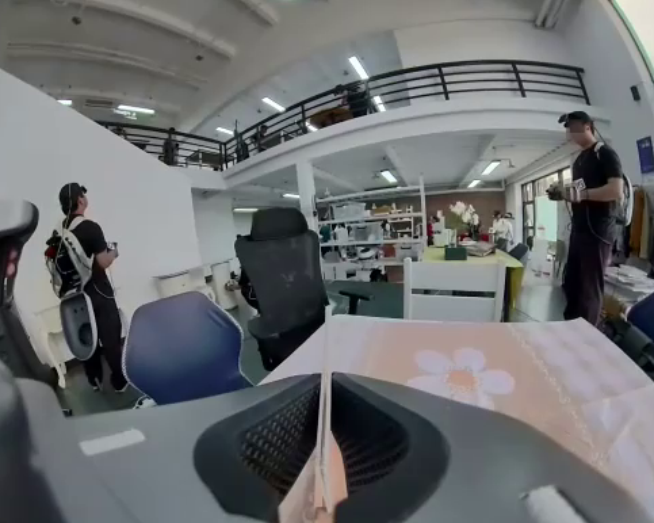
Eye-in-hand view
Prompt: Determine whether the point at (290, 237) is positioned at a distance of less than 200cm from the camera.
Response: Yep.

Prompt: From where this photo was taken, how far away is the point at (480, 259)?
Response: 116cm.

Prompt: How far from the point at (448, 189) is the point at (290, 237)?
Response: 724cm.

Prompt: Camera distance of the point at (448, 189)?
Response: 633cm.

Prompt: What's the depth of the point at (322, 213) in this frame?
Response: 437cm.

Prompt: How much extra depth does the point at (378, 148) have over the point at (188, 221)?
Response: 101cm.

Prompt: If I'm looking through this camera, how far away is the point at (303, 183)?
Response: 372cm.

